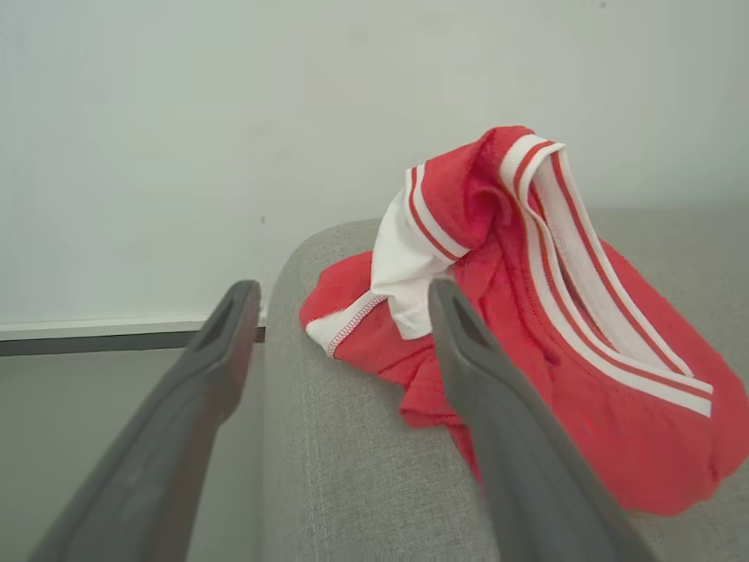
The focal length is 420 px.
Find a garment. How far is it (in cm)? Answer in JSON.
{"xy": [484, 225], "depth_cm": 22.6}
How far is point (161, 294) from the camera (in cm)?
65.9
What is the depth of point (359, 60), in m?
0.476
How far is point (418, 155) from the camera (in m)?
0.551
